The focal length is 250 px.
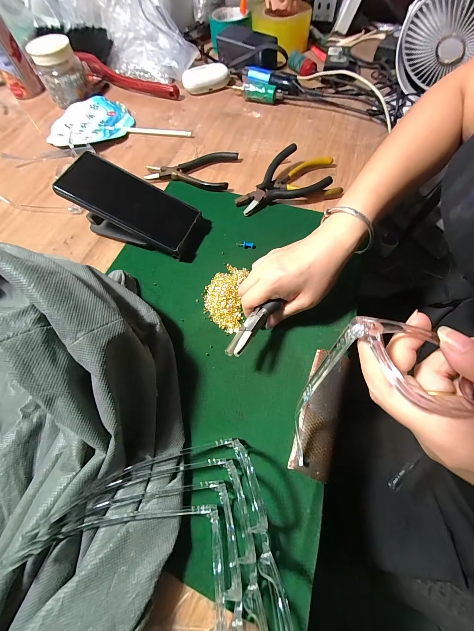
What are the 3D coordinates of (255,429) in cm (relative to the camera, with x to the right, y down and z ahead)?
(1.8, 11.2, 24.3)

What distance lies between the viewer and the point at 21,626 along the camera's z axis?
0.161 m

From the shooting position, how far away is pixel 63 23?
1.811 ft

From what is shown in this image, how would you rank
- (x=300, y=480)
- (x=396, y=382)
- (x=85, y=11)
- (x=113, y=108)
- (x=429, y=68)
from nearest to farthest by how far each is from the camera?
(x=396, y=382), (x=300, y=480), (x=429, y=68), (x=113, y=108), (x=85, y=11)

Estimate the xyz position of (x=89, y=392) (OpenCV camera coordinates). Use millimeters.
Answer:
(-114, 60, 193)

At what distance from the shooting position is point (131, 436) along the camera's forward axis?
0.706ft

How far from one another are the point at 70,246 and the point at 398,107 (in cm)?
57.1

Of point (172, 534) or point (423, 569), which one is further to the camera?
point (423, 569)

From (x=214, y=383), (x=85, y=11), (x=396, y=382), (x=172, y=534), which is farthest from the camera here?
(x=85, y=11)

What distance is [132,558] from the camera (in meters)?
0.185

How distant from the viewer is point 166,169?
39.3 cm

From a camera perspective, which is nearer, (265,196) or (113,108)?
(265,196)

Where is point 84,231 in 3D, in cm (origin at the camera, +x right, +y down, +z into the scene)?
(-22.0, -12.2, 36.0)

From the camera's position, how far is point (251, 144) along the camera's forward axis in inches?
16.72

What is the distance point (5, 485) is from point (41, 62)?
0.663 meters

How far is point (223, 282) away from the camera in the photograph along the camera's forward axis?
12.03 inches

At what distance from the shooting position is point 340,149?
16.09 inches

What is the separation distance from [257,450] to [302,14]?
2.646ft

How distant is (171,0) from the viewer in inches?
21.25

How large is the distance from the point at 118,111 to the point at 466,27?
1.808 feet

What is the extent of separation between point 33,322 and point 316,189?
35.8 cm

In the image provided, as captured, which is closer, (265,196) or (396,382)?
(396,382)

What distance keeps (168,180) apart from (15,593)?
465 mm
